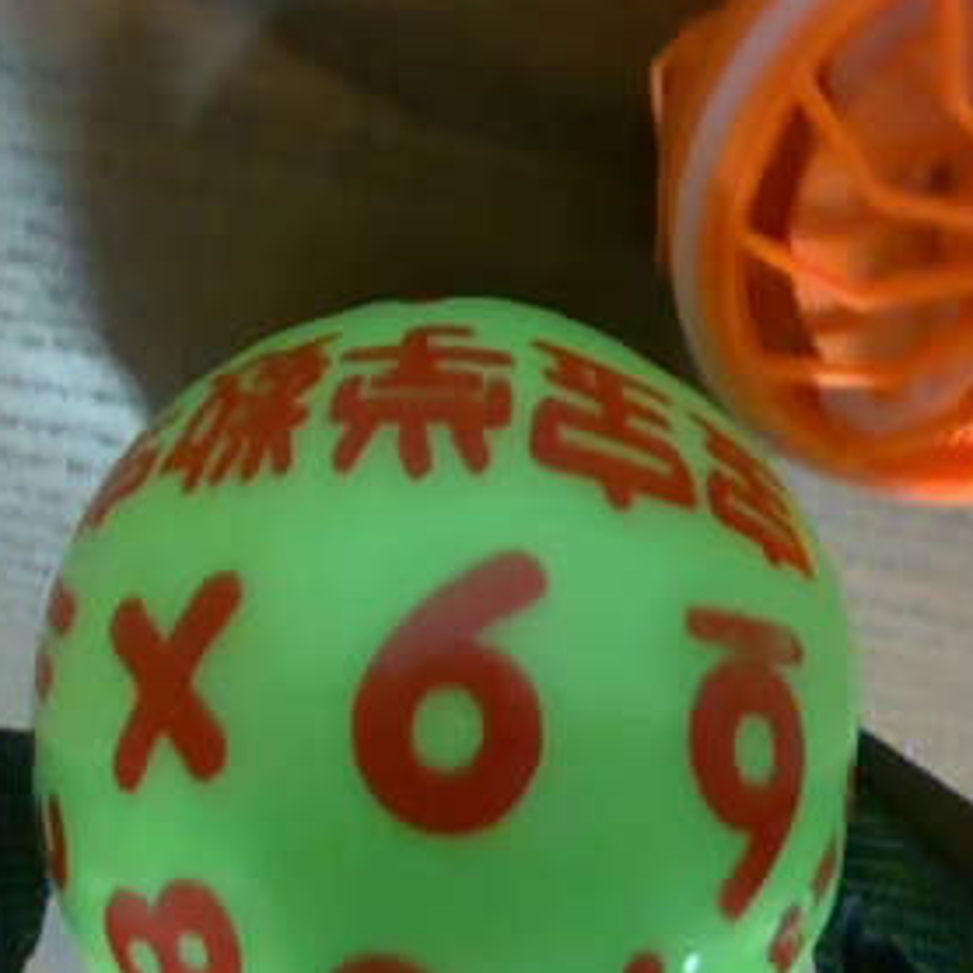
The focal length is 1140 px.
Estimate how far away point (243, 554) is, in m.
0.073
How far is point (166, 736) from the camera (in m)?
0.072
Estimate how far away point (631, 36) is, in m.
0.098
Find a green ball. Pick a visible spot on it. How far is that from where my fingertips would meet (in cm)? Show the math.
Where the fingertips would meet: at (394, 793), depth ≈ 9.5 cm
Green ball: at (449, 687), depth ≈ 6.7 cm
Ahead = object depth − fingertip depth = 6.7 − 9.5 = -2.8 cm
Right of the fingertips ≈ 0.4 cm
Down from the fingertips ≈ -1.6 cm
Total distance = √(ahead² + right² + down²) = √((-2.8)² + 0.4² + (-1.6)²) = 3.2 cm
